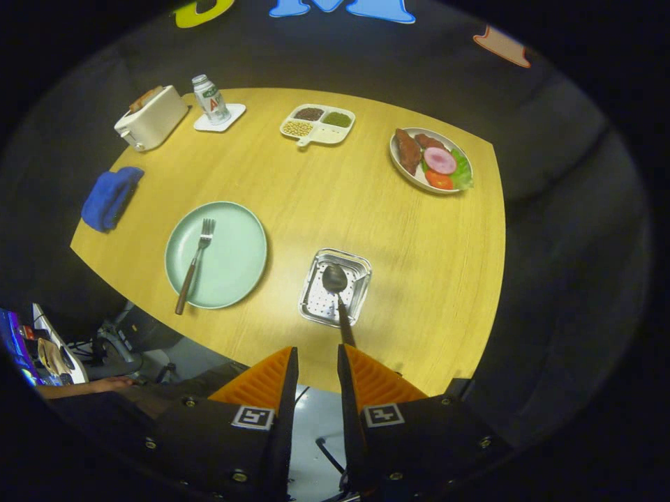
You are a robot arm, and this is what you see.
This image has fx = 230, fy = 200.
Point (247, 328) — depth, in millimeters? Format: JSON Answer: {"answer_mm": 335}
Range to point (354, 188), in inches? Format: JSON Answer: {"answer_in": 16.7}
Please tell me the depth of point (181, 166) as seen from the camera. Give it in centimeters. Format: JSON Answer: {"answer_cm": 42.7}
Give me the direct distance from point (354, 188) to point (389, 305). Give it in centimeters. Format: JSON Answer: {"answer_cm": 25.2}
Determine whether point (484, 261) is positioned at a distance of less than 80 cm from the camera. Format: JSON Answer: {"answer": true}
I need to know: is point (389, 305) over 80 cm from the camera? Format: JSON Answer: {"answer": false}
